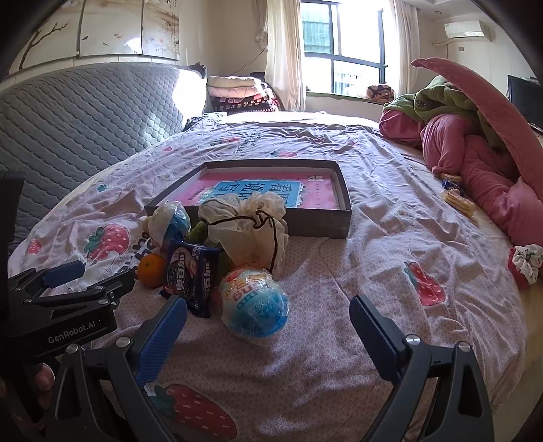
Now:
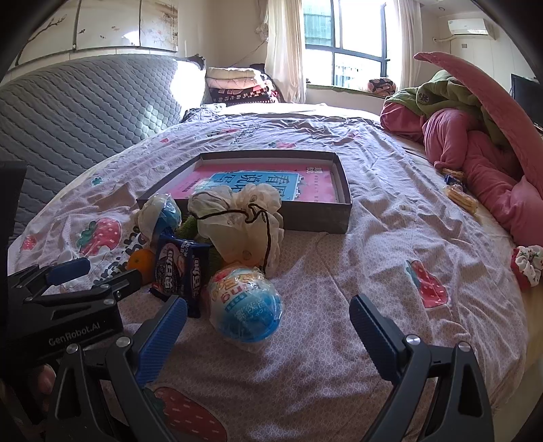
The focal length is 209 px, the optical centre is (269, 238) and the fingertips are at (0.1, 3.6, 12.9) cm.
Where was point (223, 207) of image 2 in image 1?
[231, 214]
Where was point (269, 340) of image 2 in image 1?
[277, 336]
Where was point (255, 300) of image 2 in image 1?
[265, 297]
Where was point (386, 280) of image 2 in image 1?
[385, 281]
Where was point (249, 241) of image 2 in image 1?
[258, 245]
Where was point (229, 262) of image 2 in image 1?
[239, 265]
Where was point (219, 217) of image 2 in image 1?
[228, 223]
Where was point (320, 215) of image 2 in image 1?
[322, 221]
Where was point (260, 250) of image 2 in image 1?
[268, 254]
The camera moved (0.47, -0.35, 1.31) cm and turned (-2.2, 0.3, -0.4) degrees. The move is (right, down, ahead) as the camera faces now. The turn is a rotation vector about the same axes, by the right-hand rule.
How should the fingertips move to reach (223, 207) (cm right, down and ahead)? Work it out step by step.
Match in image 1: (231, 214)
Lens distortion: small
Without the rotation = (231, 214) rotated by (2.2, -0.3, 0.4) degrees = (230, 206)
Shift in x = 230 - 223 = 7 px, too small to triangulate
Depth ~ 17.9 cm
Right of the camera ~ -4.1 cm
Down from the camera ~ -2.6 cm
From the fingertips = (right, down, depth) - fingertips = (-4.1, -2.6, 17.9) - (0.1, 3.6, 12.9) = (-4.2, -6.2, 5.0) cm
Would the fingertips close on that exact spot? no
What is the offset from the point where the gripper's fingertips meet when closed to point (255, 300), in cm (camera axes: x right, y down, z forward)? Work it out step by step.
Match in image 1: (265, 297)
Lens distortion: small
Without the rotation = (265, 297) rotated by (2.2, -0.3, 0.4) degrees = (264, 288)
Shift in y = 288 - 300 = -12 px
Pixels from centre = 288 - 238 = 50 px
Depth = (focal length * move down - pixels from centre * move ahead) / shift = (209 * (-0.35) - 50 * 1.31) / (-12) = (-73.15 - 65.5) / (-12) = -138.65 / (-12) = 11.6 cm
Right of the camera = (x - centre x) * depth / focal length = (255 - 269) * 11.6 / 209 = -0.8 cm
Down from the camera = (y - centre y) * depth / focal length = (300 - 238) * 11.6 / 209 = 3.4 cm
From the fingertips = (right, down, depth) - fingertips = (-0.8, 3.4, 11.6) - (0.1, 3.6, 12.9) = (-0.9, -0.2, -1.3) cm
Would the fingertips close on that exact spot? yes
